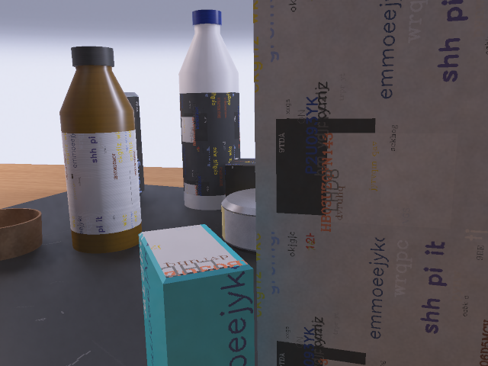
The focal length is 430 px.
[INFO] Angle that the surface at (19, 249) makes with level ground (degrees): 85 deg
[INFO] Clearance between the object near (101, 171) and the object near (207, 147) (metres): 0.09 m
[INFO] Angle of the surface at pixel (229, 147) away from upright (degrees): 0 deg
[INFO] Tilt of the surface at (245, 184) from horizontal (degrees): 90 deg
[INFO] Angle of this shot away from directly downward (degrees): 79 deg
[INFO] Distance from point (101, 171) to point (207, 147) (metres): 0.14 m
